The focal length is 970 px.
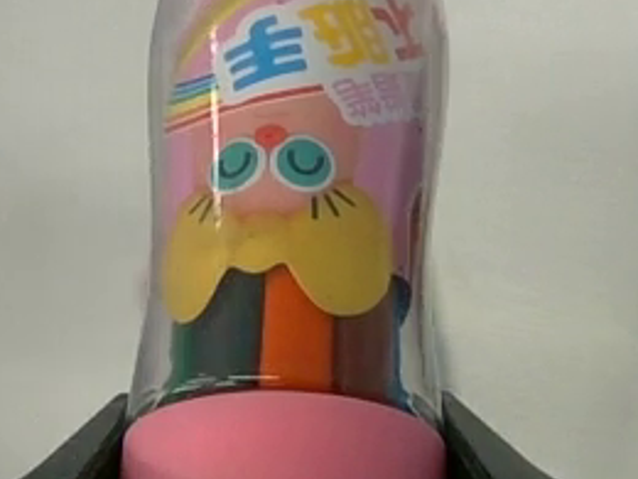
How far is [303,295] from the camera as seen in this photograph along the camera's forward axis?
115 mm

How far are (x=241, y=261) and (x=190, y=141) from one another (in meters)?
0.022

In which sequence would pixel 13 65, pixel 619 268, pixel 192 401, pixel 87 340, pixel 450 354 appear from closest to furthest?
pixel 192 401 → pixel 619 268 → pixel 450 354 → pixel 87 340 → pixel 13 65

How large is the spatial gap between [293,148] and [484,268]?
29.1 cm

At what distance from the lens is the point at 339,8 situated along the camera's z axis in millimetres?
134

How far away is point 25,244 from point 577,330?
1.087 feet

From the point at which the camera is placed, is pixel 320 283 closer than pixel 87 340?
Yes

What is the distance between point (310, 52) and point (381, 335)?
0.040 m

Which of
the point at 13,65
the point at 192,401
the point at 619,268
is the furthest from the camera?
the point at 13,65

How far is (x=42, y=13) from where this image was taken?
0.612m

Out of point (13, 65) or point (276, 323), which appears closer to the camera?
point (276, 323)

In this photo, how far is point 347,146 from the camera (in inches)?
4.93

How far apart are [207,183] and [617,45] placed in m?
0.317

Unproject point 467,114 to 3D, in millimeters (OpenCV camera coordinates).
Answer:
(65, -55, 430)

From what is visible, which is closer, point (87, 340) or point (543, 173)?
point (543, 173)

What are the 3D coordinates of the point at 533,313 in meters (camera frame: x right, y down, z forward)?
(0.086, 0.030, 0.388)

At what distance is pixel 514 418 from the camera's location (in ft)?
1.247

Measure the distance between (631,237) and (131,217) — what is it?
0.872 feet

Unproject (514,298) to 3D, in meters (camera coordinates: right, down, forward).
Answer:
(0.079, 0.024, 0.394)

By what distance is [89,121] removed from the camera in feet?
1.842

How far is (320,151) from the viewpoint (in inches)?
4.88

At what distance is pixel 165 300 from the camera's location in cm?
12.2

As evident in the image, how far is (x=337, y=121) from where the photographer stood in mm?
126
